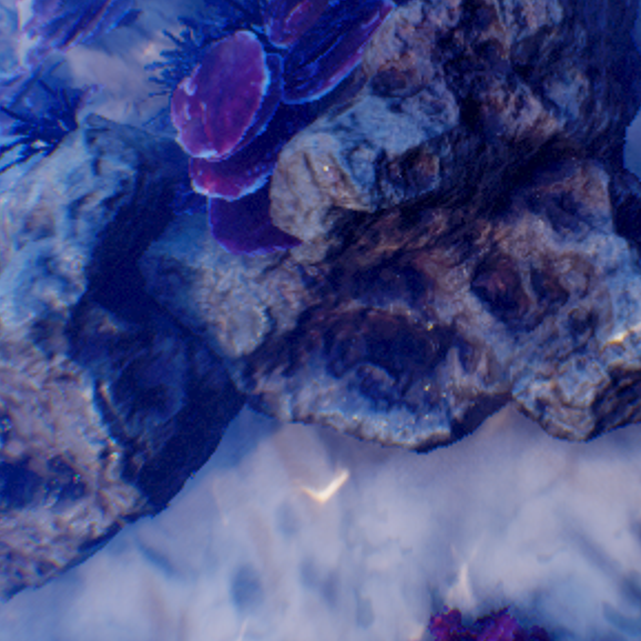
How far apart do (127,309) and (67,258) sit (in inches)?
24.4

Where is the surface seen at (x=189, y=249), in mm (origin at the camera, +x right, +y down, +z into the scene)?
(-781, -478, 4707)

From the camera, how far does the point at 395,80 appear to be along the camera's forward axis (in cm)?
328

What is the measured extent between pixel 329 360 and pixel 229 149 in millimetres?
1591

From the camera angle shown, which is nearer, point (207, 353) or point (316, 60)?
point (316, 60)

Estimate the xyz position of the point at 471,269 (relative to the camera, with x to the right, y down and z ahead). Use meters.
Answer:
(0.86, -0.29, 3.94)

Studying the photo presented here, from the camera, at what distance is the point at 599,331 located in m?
3.34

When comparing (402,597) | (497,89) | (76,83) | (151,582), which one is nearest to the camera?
(497,89)

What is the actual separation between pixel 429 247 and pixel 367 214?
561 mm

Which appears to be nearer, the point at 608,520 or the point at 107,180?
the point at 608,520

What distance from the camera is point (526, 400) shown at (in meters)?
3.64

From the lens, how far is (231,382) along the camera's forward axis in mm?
5101

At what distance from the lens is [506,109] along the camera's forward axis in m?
3.18

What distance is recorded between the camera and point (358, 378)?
466 centimetres

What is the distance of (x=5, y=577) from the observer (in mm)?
6273

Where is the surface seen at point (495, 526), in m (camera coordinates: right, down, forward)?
(1.00, 1.12, 4.09)

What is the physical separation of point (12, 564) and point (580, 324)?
461cm

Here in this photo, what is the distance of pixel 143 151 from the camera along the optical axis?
4.82 metres

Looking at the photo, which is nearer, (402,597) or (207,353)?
(402,597)

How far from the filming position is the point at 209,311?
15.9ft

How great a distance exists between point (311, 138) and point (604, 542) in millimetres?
2552

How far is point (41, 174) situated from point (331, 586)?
313 cm

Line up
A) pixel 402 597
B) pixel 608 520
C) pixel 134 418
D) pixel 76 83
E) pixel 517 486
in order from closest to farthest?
pixel 608 520, pixel 517 486, pixel 402 597, pixel 134 418, pixel 76 83
